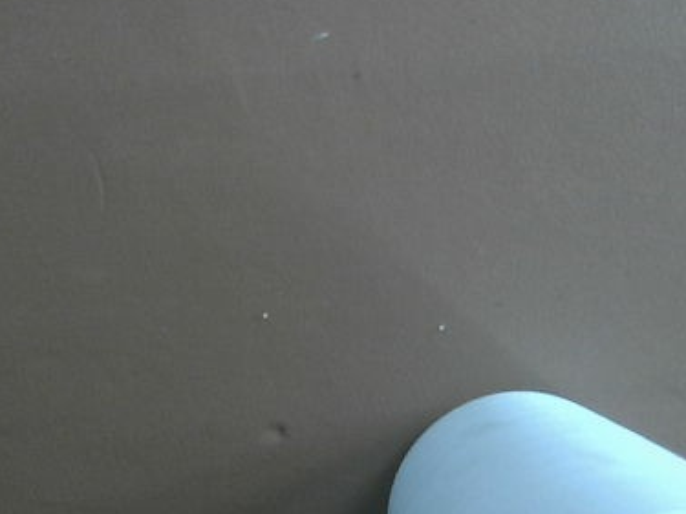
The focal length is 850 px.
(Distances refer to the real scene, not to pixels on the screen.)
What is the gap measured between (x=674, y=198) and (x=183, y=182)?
109 millimetres

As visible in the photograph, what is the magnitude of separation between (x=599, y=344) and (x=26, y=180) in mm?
132

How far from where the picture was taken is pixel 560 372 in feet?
0.642

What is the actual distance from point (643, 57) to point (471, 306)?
0.219ft

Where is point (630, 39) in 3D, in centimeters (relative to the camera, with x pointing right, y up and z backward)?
(6.3, 4.8, -18.7)

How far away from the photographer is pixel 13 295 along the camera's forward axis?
0.600 ft

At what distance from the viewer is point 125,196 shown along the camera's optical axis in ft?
0.597

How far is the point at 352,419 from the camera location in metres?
0.193

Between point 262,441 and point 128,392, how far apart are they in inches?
1.24

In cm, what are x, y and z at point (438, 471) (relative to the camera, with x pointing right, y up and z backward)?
(1.9, -4.2, -16.9)

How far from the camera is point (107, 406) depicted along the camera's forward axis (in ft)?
0.617

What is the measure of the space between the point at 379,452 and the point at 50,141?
10.0 centimetres

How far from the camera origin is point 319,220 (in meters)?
0.186

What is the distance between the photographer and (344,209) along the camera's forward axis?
0.612ft

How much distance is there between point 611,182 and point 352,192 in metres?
0.058

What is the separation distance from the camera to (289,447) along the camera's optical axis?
193 millimetres

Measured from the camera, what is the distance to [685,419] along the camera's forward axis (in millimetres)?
200

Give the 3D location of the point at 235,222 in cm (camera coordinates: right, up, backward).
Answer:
(-2.3, 0.8, -18.5)
